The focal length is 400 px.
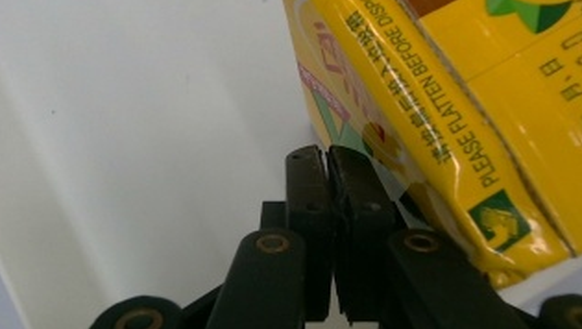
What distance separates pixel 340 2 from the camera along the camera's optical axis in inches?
2.41

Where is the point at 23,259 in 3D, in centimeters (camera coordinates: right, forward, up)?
(-10.2, 15.4, -3.6)

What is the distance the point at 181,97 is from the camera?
175 mm

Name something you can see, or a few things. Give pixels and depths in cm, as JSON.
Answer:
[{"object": "yellow drink carton", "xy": [501, 104], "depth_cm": 5.5}]

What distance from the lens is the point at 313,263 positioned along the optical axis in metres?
0.079

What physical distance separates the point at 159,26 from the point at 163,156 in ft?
0.194

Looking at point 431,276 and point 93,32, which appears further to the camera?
point 93,32

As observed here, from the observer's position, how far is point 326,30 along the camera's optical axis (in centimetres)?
6.6

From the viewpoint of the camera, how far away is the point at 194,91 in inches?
6.87

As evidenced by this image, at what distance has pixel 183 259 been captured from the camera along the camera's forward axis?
0.537ft

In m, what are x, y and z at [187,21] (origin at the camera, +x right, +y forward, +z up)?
(-0.046, 0.180, 0.064)

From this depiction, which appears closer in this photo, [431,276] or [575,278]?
[431,276]

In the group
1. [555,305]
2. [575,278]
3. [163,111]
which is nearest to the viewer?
[555,305]

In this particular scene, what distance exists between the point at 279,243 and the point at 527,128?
4.4cm

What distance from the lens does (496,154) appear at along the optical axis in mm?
55

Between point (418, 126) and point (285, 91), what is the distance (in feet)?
0.376

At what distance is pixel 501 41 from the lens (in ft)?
0.184

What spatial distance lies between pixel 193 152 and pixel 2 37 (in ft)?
0.367
